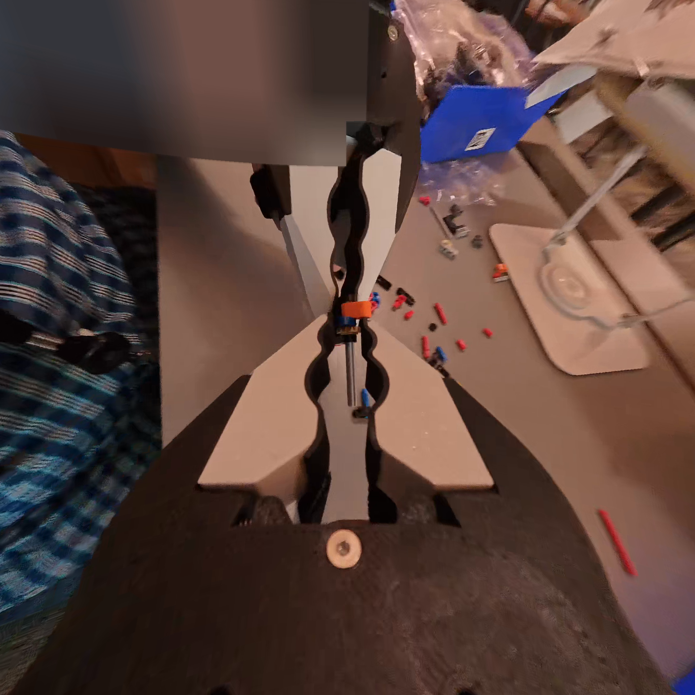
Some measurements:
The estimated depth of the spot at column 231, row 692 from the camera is 4 cm.
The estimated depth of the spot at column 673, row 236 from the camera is 150 cm.
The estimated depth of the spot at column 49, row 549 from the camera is 23 cm.
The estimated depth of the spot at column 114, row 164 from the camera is 59 cm.
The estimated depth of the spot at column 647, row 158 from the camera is 276 cm.
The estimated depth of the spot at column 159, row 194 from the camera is 28 cm.
